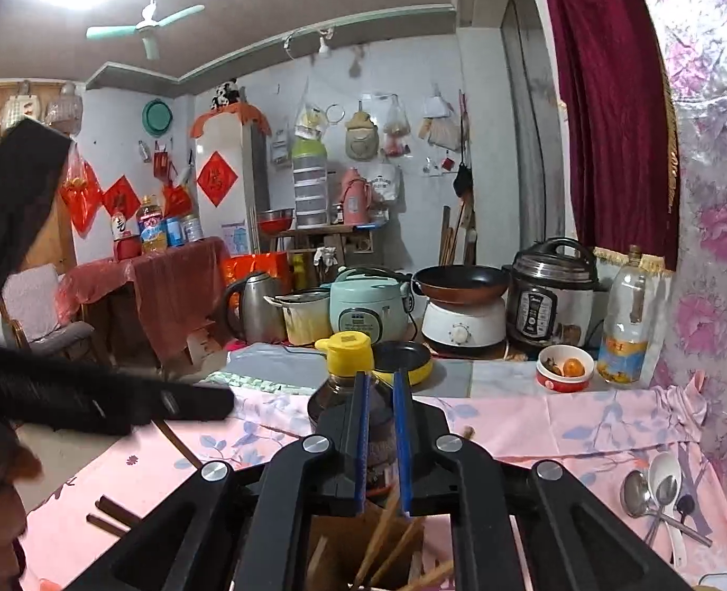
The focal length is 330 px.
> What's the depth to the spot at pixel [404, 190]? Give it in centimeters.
Close to 226.8 cm.
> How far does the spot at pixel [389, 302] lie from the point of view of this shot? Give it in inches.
Estimated at 32.7 in.
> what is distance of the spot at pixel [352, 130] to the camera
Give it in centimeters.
The camera is 218.8 cm from the spot at pixel [352, 130].
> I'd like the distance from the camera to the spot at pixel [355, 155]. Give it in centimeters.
223.5 cm, roughly.
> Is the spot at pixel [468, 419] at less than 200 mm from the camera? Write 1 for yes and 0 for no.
0
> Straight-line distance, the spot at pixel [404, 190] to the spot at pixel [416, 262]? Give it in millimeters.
They're about 546 mm apart.
